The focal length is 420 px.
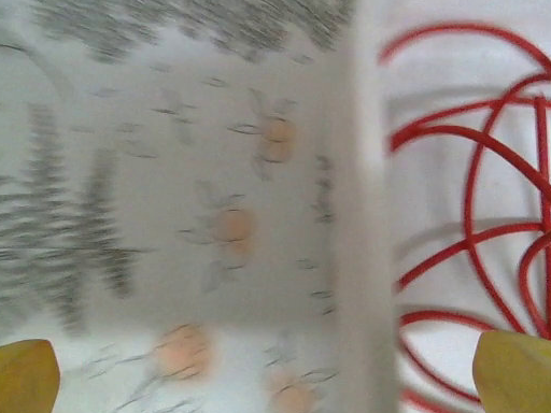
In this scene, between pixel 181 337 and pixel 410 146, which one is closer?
pixel 181 337

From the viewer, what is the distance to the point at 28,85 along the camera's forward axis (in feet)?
0.45

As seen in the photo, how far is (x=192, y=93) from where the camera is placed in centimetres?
14.6

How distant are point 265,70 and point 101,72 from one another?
57mm

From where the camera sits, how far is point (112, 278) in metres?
0.13

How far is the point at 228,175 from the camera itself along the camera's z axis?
0.461 feet

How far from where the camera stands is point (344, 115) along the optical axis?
15.2 cm

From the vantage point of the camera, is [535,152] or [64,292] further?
[535,152]

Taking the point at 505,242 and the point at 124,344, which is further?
the point at 505,242

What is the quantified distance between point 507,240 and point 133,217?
0.425 feet

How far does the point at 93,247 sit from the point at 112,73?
0.198 feet

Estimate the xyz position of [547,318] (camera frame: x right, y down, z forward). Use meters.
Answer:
(0.094, 0.039, 0.149)

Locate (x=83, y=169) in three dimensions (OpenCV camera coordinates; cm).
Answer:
(-6.2, -1.2, 13.3)

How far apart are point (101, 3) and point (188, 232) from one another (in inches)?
3.48

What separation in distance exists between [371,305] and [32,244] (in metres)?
0.11

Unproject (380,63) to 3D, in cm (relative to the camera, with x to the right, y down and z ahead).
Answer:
(3.9, -5.3, 15.7)

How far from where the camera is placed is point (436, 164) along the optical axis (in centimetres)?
15.4

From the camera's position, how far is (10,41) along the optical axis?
0.14 m

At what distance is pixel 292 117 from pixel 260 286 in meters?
0.06

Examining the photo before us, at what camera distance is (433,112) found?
0.16 metres

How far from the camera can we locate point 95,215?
0.13 meters
